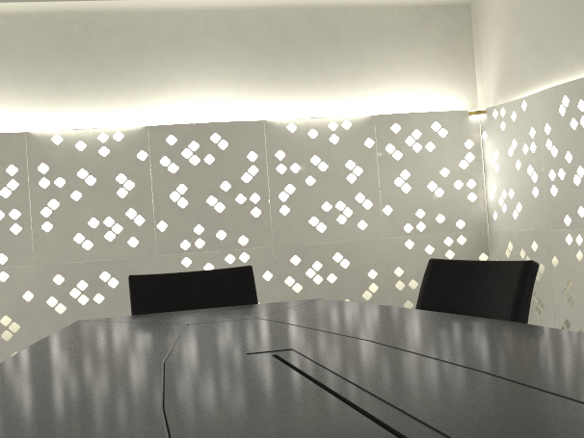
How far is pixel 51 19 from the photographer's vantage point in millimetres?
4257

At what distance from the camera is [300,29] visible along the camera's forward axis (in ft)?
15.0

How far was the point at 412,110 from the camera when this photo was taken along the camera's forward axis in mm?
4728

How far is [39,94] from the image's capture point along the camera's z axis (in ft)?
13.9

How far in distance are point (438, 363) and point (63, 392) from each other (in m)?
0.61

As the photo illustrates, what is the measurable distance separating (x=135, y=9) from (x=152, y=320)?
8.04ft

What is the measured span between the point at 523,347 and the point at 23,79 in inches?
132

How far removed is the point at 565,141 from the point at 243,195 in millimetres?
1554

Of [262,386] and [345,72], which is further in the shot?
[345,72]

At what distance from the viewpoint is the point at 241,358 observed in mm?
1580

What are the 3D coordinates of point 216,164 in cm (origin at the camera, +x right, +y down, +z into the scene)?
(-38, -28, 431)

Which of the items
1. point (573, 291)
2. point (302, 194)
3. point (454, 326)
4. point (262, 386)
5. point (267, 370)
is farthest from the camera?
point (302, 194)

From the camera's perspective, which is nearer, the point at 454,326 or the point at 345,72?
the point at 454,326

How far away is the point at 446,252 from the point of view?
477cm

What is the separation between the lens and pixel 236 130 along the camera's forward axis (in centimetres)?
433

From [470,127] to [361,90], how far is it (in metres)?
0.62

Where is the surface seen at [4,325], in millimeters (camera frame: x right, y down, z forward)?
(-1384, 515, 4055)

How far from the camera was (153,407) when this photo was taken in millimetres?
1205

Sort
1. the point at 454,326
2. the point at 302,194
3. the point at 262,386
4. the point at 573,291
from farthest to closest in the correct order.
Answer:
the point at 302,194 → the point at 573,291 → the point at 454,326 → the point at 262,386

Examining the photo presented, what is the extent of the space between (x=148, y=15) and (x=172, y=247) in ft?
3.98

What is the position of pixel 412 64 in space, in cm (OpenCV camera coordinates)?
(66, -85, 473)

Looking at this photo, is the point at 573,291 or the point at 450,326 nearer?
the point at 450,326

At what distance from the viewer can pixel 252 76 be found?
4510 mm
